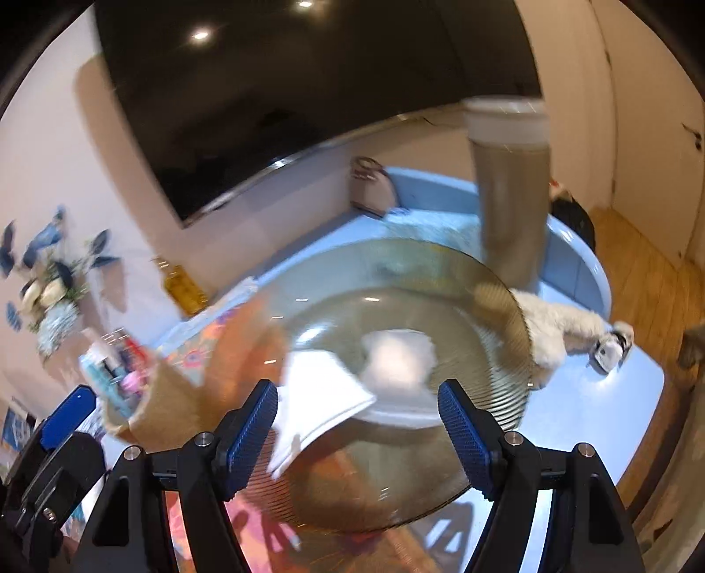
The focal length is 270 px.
[request] distance from camera to the woven basket at x=172, y=405? Reply in plain English.
[reply] Roughly 173 mm from the viewpoint.
[request] Can you tell how far the fluffy cream toy at x=563, y=326 is from the camera? Reply in plain English.
[reply] Estimated at 183 mm.
[request] Measure how far the woven basket at x=172, y=405 and the fluffy cream toy at x=563, y=326 are from each other. Reply in plain English.
[reply] approx 332 mm
